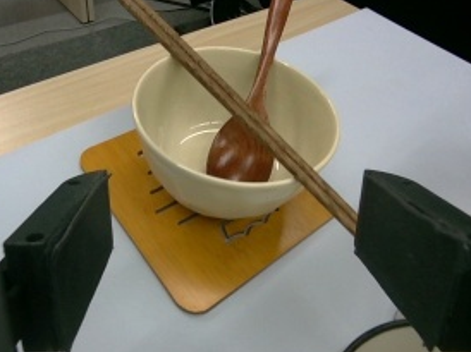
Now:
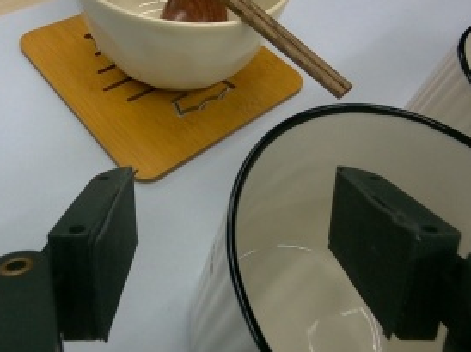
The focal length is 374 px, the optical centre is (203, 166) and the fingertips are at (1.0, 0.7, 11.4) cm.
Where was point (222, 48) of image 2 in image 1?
[267, 193]
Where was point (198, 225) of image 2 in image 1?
out of view
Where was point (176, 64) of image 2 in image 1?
[228, 207]
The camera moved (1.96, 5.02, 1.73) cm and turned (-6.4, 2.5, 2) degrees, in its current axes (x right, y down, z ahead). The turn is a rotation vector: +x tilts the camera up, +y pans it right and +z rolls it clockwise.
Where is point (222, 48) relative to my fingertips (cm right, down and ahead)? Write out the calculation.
Same point in image 1: (267, 193)
Lens distortion: small
Without the rotation = (267, 193) rotated by (6.4, -2.5, -2) degrees = (250, 149)
Disparity in y = 149 - 48 = 101 px
Pixels from centre = 149 - 166 = -17 px
Depth = (focal length * move down - pixels from centre * move ahead) / disparity = (374 * 5.02 - (-17) * 1.73) / 101 = (1877.48 - (-29.41)) / 101 = 1906.89 / 101 = 18.9 cm
Right of the camera = (x - centre x) * depth / focal length = (222 - 203) * 18.9 / 374 = 1.0 cm
Down from the camera = (y - centre y) * depth / focal length = (48 - 166) * 18.9 / 374 = -6.0 cm
Offset = (right, down, depth) - fingertips = (1.0, -6.0, 18.9) - (1.0, 0.7, 11.4) = (0.0, -6.7, 7.5) cm
Would the fingertips close on that exact spot? no
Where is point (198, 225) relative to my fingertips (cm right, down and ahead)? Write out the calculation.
Same point in image 1: out of view, so can't triangulate
Estimated depth: about 18.6 cm
Right of the camera = (x - centre x) * depth / focal length = (198 - 203) * 18.6 / 374 = -0.2 cm
Down from the camera = (y - centre y) * depth / focal length = (225 - 166) * 18.6 / 374 = 2.9 cm
Offset = (right, down, depth) - fingertips = (-0.2, 2.9, 18.6) - (1.0, 0.7, 11.4) = (-1.2, 2.2, 7.2) cm
Would the fingertips close on that exact spot? no
